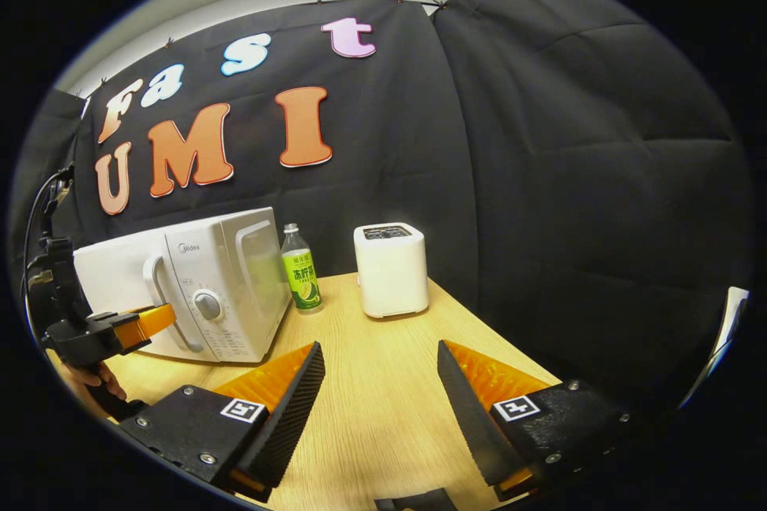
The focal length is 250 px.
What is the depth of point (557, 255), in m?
0.546
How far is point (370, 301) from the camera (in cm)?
44.5
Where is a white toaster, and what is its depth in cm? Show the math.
Pixel: (390, 269)
Endpoints: (358, 273), (426, 266)
Apparent size = sqrt((426 - 358)**2 + (273 - 266)**2) = 68 px
True size ~ 12.0 cm
Distance from the camera = focal length * true size / apparent size = 250 * 12.0 / 68 = 44.1 cm
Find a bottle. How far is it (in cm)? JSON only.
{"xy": [299, 279], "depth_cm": 50.2}
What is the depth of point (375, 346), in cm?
37.2
